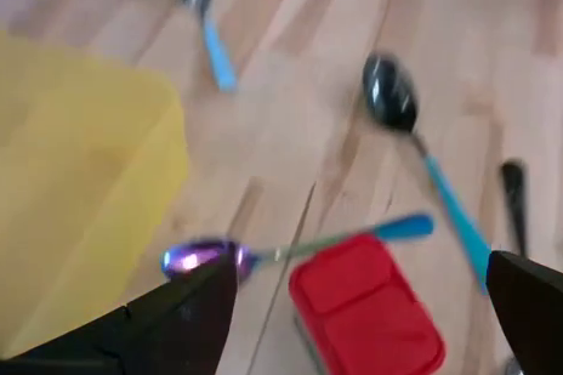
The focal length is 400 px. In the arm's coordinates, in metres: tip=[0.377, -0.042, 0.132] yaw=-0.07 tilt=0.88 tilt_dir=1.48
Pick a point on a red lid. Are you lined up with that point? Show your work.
Red lid: pixel (375, 335)
Going straight down, the gripper lands at: (355, 327)
Gap right in the image ≈ 0.008 m
Gap up in the image ≈ -0.002 m
Image right, in the arm's axes = (cos(yaw), sin(yaw)) = (cos(-0.07), sin(-0.07)) = (0.998, -0.070)
Image up, in the arm's axes = (-sin(yaw), cos(yaw)) = (0.070, 0.998)
Move = gap right × image right + gap up × image up = 0.008 × (0.998, -0.070) + (-0.002) × (0.070, 0.998) = (0.008, -0.003) m
Goal = tip + move = (0.377, -0.042) + (0.008, -0.003) = (0.385, -0.045) m
Length of the move = √(0.008² + (-0.003)²) = 0.009 m
Lined up (within 0.02 m)? 0.009 < 0.02, so yes
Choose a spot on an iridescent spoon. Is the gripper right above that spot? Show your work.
Iridescent spoon: pixel (188, 254)
Going straight down, the gripper lands at: (355, 327)
Gap right in the image ≈ -0.094 m
Gap up in the image ≈ 0.056 m
Image right, in the arm's axes = (cos(yaw), sin(yaw)) = (cos(-0.07), sin(-0.07)) = (0.998, -0.070)
Image up, in the arm's axes = (-sin(yaw), cos(yaw)) = (0.070, 0.998)
Move = gap right × image right + gap up × image up = -0.094 × (0.998, -0.070) + 0.056 × (0.070, 0.998) = (-0.090, 0.062) m
Goal = tip + move = (0.377, -0.042) + (-0.090, 0.062) = (0.287, 0.020) m
Length of the move = √((-0.090)² + 0.062²) = 0.109 m
Lined up (within 0.02 m)? 0.109 ≥ 0.02, so no
